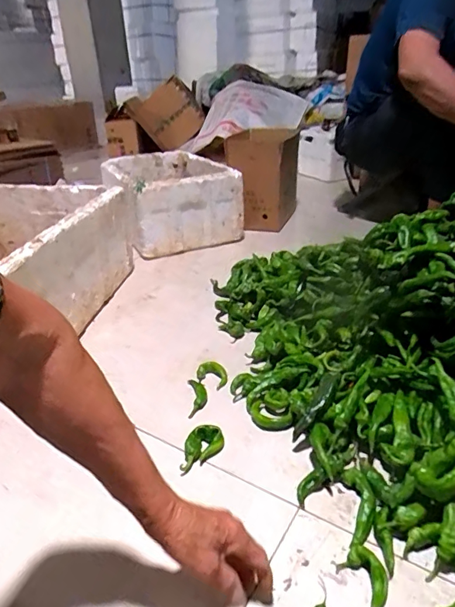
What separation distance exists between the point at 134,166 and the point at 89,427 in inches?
54.75

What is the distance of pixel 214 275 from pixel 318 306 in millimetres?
424

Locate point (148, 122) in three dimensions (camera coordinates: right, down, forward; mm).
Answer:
(-487, -1111, 2720)

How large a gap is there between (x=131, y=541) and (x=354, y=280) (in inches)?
22.07

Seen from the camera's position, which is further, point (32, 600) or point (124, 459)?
point (32, 600)

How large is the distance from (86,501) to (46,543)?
0.068m

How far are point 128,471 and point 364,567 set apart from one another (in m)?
0.308

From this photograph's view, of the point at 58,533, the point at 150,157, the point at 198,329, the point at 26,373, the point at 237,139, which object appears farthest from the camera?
the point at 150,157

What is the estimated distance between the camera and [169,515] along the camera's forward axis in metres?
0.420

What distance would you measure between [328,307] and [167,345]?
339 mm

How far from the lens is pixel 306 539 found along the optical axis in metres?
0.540

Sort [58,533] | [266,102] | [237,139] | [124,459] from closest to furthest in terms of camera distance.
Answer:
[124,459] → [58,533] → [237,139] → [266,102]

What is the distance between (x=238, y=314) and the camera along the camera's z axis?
0.984m

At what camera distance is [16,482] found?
63.7 centimetres

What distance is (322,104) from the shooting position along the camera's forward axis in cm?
248.8

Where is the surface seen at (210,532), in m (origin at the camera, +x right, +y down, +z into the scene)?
(-0.016, 0.225, 0.435)

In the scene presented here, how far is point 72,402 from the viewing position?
0.378m

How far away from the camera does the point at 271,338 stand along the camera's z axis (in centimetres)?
84.0

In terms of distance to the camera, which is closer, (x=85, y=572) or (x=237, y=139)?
(x=85, y=572)

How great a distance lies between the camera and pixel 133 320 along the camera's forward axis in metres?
1.014

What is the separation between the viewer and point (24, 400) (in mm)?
370

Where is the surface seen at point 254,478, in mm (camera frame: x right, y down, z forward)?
(39, 247, 628)

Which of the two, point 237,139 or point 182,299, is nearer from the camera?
point 182,299
